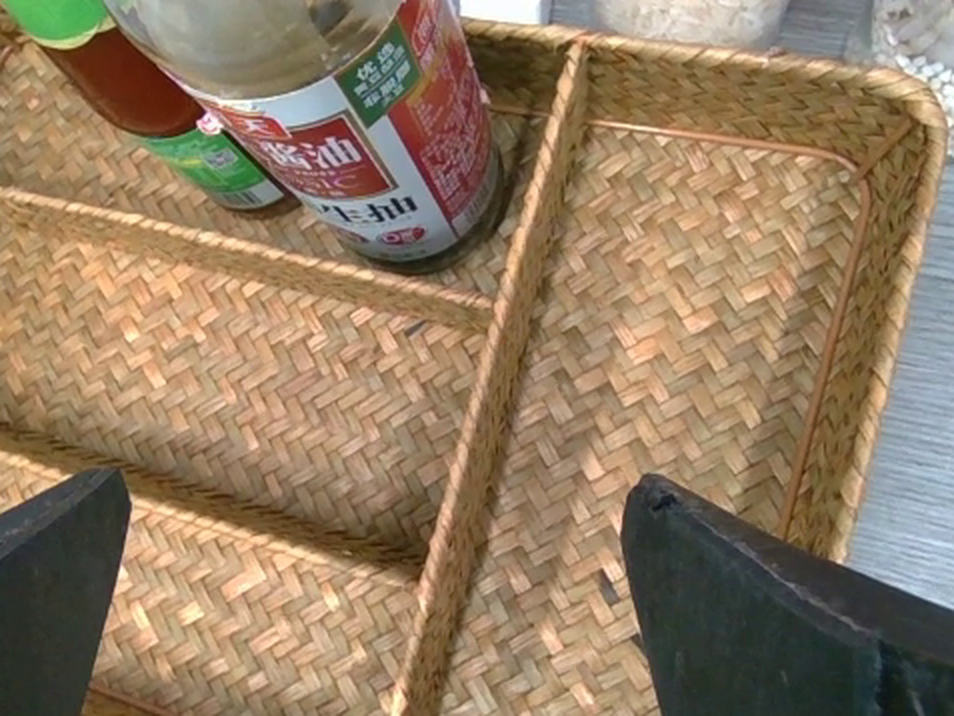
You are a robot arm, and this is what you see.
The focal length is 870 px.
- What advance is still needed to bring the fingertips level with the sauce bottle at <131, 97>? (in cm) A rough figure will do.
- 13 centimeters
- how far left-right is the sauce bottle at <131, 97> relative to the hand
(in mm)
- 66 millimeters to the left
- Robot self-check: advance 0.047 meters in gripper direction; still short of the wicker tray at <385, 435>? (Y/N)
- Y
